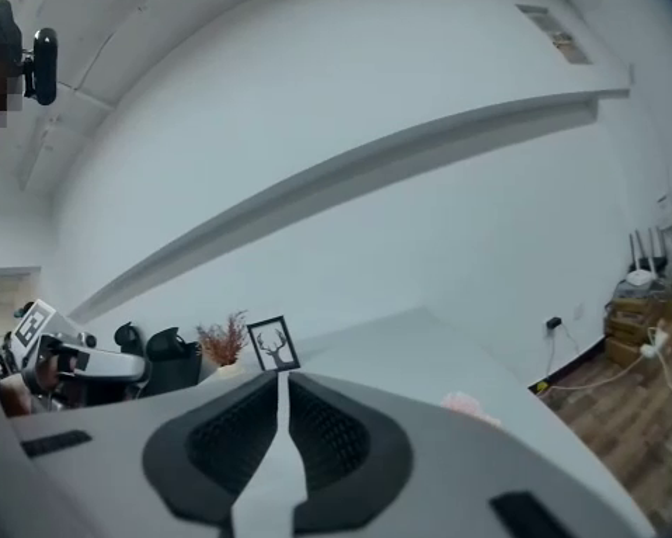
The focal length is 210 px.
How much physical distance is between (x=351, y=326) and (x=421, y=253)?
45.2cm

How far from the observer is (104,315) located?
1.170m

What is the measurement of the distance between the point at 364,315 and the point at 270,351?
0.456 metres

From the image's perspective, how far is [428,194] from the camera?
36.57 inches

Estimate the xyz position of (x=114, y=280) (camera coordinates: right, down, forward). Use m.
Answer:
(-1.530, 0.079, 0.979)

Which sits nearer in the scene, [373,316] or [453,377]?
[453,377]

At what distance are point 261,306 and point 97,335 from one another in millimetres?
1971

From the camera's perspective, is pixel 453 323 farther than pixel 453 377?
Yes

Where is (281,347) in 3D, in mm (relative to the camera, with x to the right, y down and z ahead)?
(-185, 279, 701)

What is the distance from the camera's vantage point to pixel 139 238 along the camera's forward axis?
930mm

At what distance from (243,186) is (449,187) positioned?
36.68 inches

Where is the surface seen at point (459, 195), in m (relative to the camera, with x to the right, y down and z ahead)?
(0.570, -0.324, 0.917)

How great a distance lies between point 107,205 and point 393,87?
1.956 metres

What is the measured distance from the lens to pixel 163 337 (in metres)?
0.917

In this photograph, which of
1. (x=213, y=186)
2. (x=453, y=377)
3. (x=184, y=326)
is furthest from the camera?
(x=184, y=326)

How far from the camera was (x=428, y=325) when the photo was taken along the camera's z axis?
725 millimetres

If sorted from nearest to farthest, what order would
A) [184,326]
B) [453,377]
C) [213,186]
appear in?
1. [453,377]
2. [213,186]
3. [184,326]

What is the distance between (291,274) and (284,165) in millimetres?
502

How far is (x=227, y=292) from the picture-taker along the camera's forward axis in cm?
103.2

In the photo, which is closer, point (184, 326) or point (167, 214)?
point (167, 214)

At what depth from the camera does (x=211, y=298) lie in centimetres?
104.5

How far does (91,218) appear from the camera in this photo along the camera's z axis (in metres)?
0.984

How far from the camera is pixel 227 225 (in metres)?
1.008
